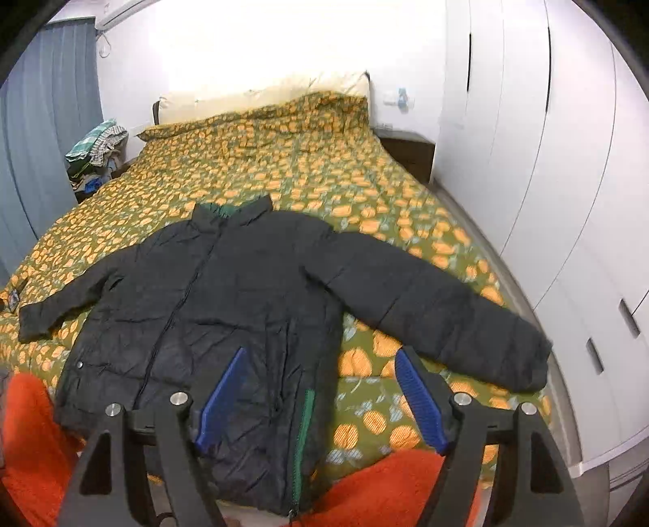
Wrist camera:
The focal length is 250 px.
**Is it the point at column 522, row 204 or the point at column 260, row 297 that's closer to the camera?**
the point at column 260, row 297

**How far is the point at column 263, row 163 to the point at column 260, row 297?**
roughly 85.4 centimetres

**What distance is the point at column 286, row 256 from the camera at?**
roughly 48.2 centimetres

